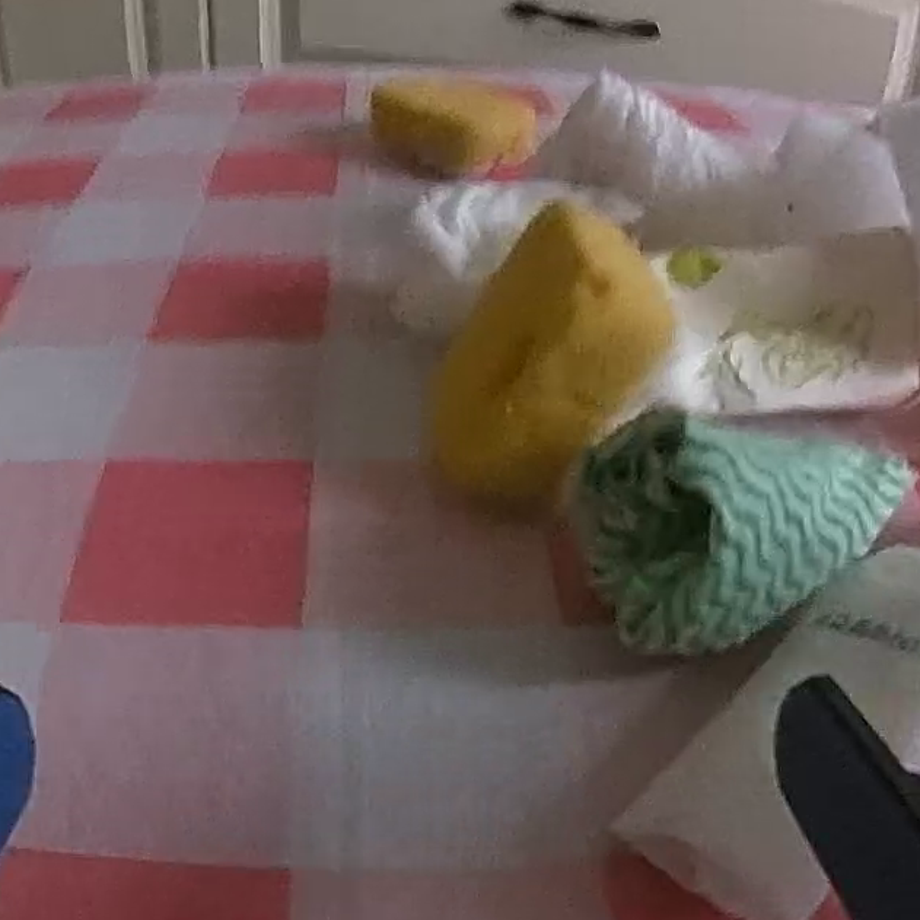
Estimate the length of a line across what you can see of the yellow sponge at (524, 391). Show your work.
True size ≈ 7.1 cm
Edge pixels: (458, 487), (630, 241)
Apparent size = sqrt((630 - 458)^2 + (487 - 241)^2) = 300 px
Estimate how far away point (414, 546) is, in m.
0.216
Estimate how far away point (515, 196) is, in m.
0.248
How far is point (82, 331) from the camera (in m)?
0.285
